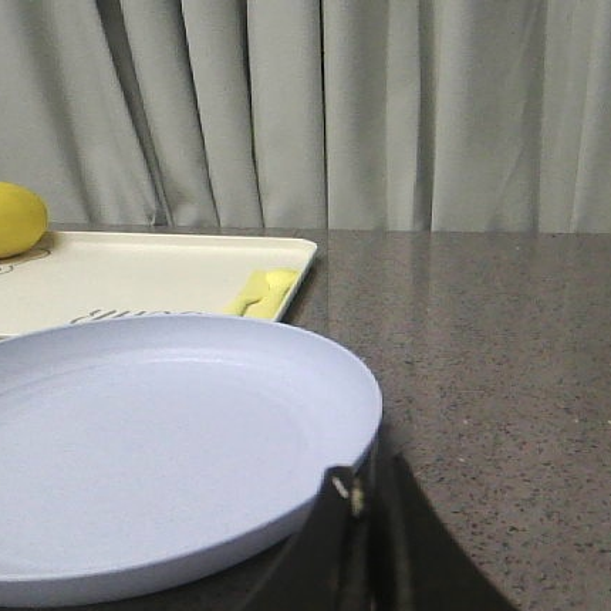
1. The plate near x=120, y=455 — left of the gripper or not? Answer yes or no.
Yes.
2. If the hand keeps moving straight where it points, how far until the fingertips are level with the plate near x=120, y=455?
0.182 m.
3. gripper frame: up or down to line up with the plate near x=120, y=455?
Down.
